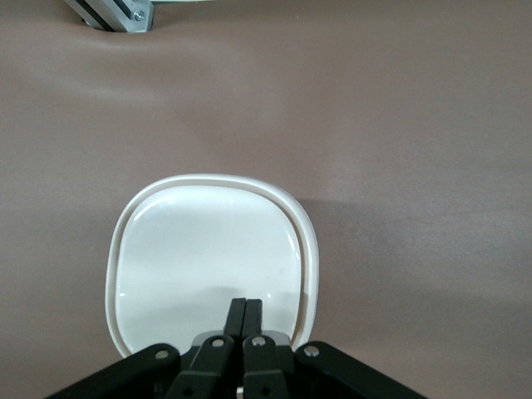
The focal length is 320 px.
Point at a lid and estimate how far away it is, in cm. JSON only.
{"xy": [200, 241], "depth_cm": 18.4}
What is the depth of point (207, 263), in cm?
18.4
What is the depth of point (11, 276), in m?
0.352
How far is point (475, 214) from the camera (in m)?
0.297
